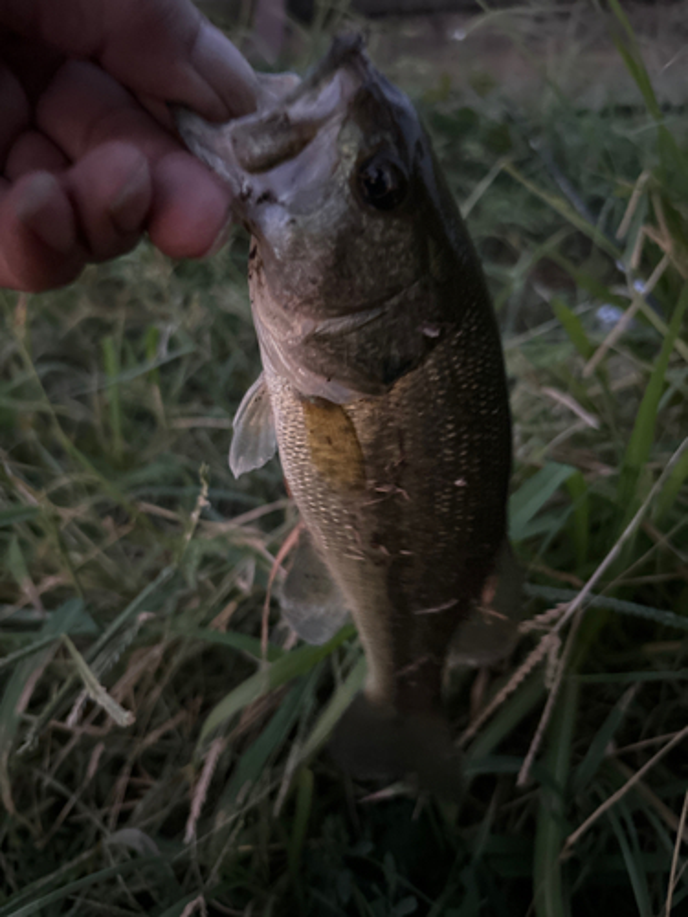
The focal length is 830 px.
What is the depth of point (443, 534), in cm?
21.9
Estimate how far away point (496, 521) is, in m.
0.220
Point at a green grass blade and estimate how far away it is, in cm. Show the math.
Location: (270, 679)
Edge pixels: (200, 730), (353, 626)
Apparent size = sqrt((353 - 200)^2 + (730 - 626)^2) = 185 px
Real size: about 5.5 cm
Depth = focal length * real size / apparent size = 830 * 5.5 / 185 = 24.7 cm
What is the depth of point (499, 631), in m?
0.241
